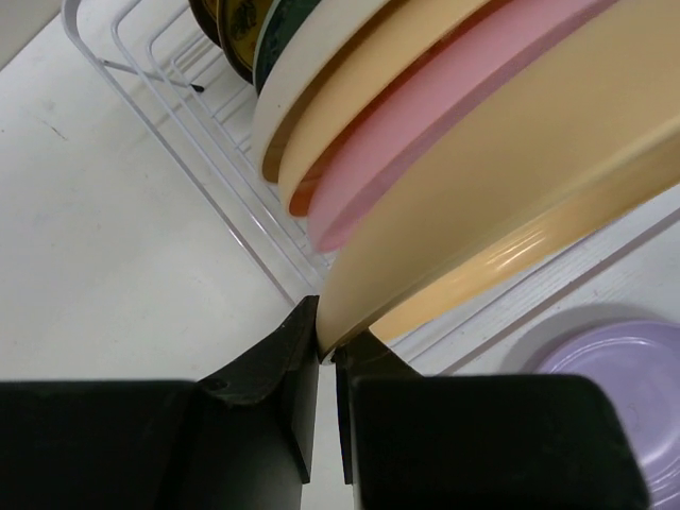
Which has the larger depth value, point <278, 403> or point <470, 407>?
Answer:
Farther: point <278, 403>
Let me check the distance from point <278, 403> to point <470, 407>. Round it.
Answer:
It's about 4 centimetres.
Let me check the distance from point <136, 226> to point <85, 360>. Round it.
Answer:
They're about 14 centimetres apart.
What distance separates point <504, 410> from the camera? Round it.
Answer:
The camera is 3 centimetres from point <504, 410>.
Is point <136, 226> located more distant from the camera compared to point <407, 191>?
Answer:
yes
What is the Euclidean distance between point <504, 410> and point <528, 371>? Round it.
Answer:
Somewhere around 37 centimetres.
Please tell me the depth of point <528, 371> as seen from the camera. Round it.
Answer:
Looks like 36 centimetres.
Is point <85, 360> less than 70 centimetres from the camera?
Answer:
yes
